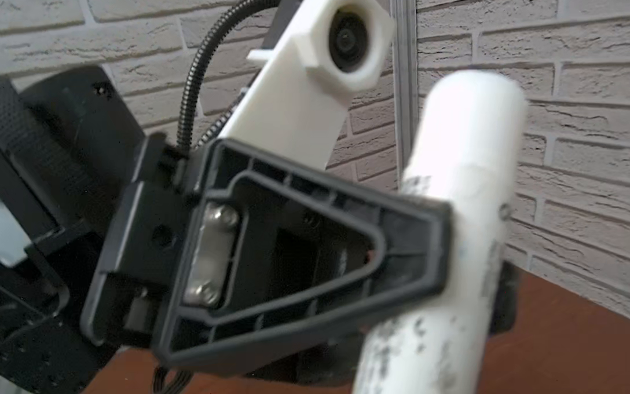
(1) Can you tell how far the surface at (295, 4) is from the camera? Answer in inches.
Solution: 6.4
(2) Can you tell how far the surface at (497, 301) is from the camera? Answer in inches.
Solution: 3.4
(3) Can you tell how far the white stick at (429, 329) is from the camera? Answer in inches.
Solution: 2.8
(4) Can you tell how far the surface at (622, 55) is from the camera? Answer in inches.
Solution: 19.1
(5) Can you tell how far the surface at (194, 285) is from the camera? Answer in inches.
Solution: 4.2
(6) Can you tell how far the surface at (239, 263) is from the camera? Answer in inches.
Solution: 4.3
